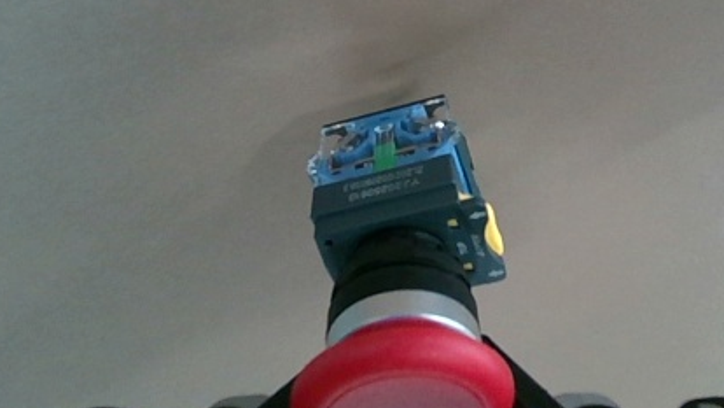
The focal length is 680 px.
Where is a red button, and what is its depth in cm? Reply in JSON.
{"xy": [408, 396], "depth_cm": 10.8}
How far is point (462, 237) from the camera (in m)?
0.142
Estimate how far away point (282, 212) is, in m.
0.204
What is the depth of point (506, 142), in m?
0.204
